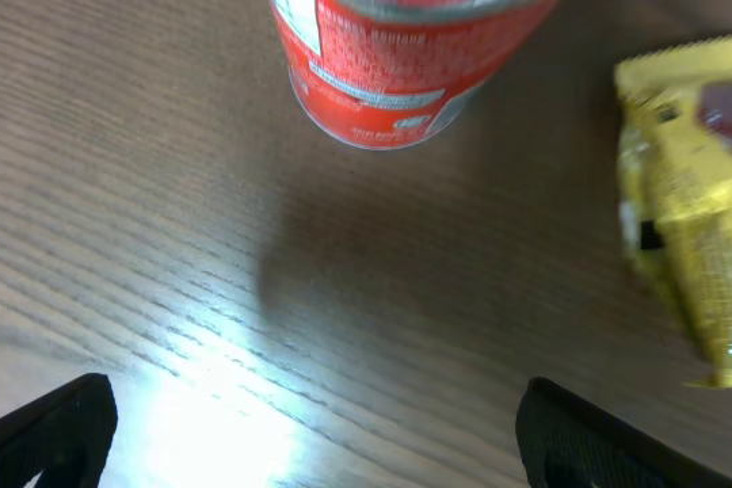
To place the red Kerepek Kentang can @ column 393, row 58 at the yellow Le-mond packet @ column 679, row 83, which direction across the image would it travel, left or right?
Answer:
Right
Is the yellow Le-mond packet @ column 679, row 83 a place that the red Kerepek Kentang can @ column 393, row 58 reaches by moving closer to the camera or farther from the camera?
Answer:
Farther
